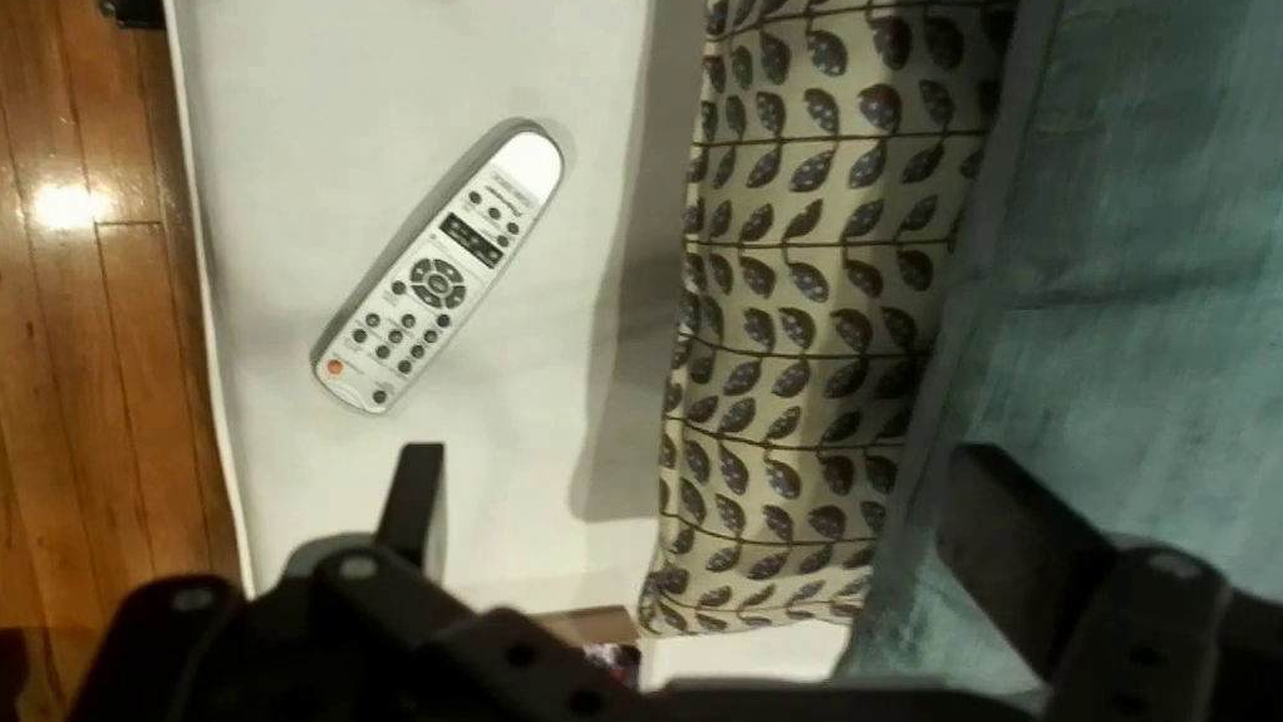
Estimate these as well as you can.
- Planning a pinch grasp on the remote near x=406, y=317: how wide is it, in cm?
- 5 cm
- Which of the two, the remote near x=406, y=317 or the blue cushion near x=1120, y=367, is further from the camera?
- The remote
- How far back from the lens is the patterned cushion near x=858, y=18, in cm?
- 35 cm
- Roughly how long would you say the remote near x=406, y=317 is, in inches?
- 7 in
